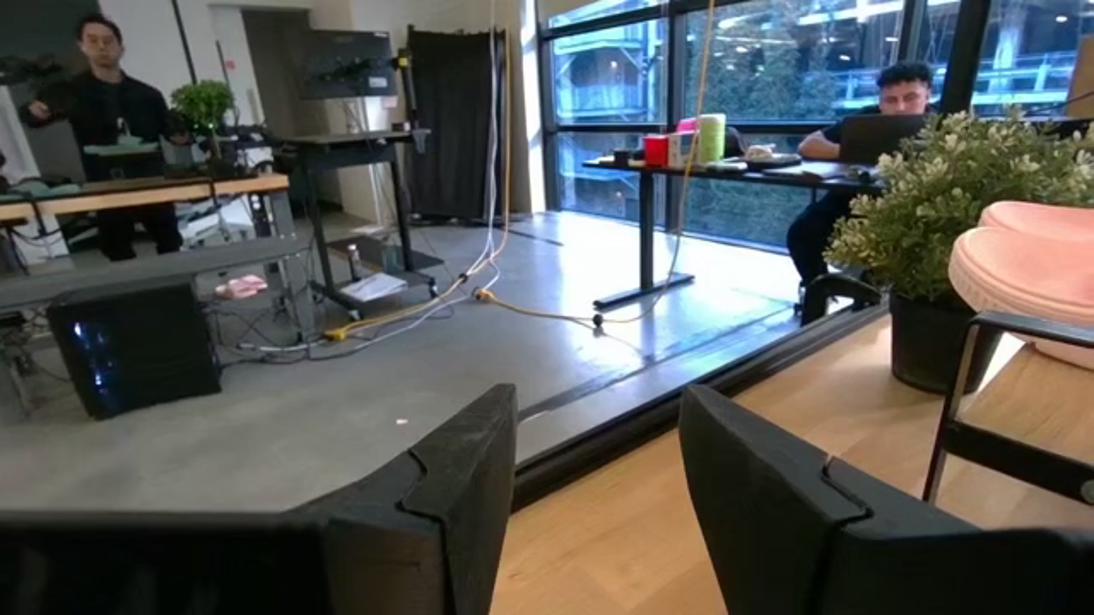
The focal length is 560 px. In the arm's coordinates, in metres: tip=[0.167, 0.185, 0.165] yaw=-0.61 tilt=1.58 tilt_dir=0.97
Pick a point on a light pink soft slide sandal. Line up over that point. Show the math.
Light pink soft slide sandal: pixel (1046, 221)
Where the gripper would land: below the picture
Error right in the picture ≈ 0.250 m
Error up in the picture ≈ 0.196 m
Picture right, in the arm's axes = (cos(yaw), sin(yaw)) = (cos(-0.61), sin(-0.61)) = (0.820, -0.573)
Picture up, in the arm's axes = (-sin(yaw), cos(yaw)) = (0.573, 0.820)
Move = error right × picture right + error up × picture up = 0.250 × (0.820, -0.573) + 0.196 × (0.573, 0.820) = (0.317, 0.017) m
Goal = tip + move = (0.167, 0.185) + (0.317, 0.017) = (0.484, 0.202) m
Length of the move = √(0.317² + 0.017²) = 0.317 m
Lined up before the move (within 0.02 m)? 0.317 ≥ 0.02, so no
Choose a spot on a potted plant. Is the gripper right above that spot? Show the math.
Potted plant: pixel (975, 163)
Where the gripper would land: below the picture
Error right in the picture ≈ 0.293 m
Error up in the picture ≈ 0.314 m
Picture right, in the arm's axes = (cos(yaw), sin(yaw)) = (cos(-0.61), sin(-0.61)) = (0.820, -0.573)
Picture up, in the arm's axes = (-sin(yaw), cos(yaw)) = (0.573, 0.820)
Move = error right × picture right + error up × picture up = 0.293 × (0.820, -0.573) + 0.314 × (0.573, 0.820) = (0.420, 0.090) m
Goal = tip + move = (0.167, 0.185) + (0.420, 0.090) = (0.587, 0.275) m
Length of the move = √(0.420² + 0.090²) = 0.430 m
Lined up (within 0.02 m)? 0.430 ≥ 0.02, so no
